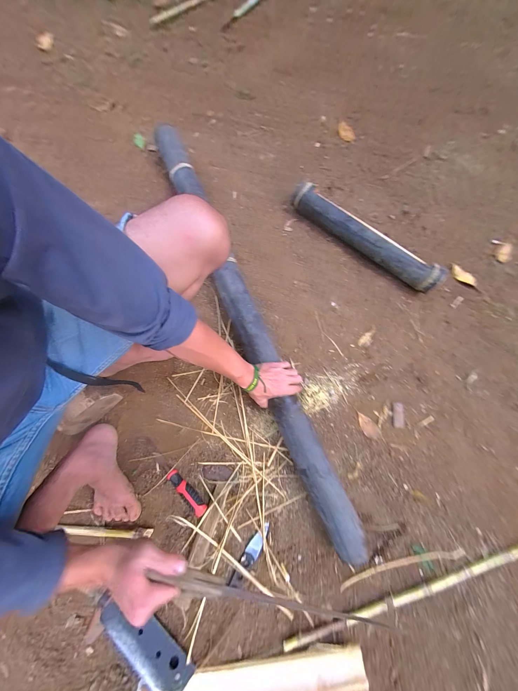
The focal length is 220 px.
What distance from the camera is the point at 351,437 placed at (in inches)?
23.80

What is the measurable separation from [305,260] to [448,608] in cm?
94.4

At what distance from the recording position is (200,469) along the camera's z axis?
0.56 m

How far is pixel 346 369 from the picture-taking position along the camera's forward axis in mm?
647

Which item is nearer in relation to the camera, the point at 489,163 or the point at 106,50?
the point at 489,163

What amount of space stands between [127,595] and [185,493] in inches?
9.14

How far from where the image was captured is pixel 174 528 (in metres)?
0.53

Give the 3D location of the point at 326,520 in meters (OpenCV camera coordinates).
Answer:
(0.149, 0.386, 0.491)

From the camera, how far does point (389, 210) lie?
0.74 m

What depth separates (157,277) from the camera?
0.972 feet

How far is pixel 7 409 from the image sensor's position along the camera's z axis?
0.788 feet

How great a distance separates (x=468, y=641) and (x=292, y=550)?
43.7cm

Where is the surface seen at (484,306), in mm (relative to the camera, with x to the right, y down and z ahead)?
(697, -121, 688)

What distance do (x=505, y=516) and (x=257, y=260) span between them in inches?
37.55

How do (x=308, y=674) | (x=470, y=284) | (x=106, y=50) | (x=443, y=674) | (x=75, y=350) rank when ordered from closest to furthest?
1. (x=75, y=350)
2. (x=308, y=674)
3. (x=443, y=674)
4. (x=470, y=284)
5. (x=106, y=50)

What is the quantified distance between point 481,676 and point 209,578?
2.258 feet

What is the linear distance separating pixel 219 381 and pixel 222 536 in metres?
0.36

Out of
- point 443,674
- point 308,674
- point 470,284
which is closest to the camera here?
point 308,674

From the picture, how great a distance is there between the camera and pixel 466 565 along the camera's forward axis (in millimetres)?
531

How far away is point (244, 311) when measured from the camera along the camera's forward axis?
0.59 meters

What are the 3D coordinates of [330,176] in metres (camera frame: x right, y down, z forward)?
(0.249, -0.591, 0.780)

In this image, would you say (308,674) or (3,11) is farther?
(3,11)

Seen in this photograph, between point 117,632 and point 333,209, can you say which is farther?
point 333,209
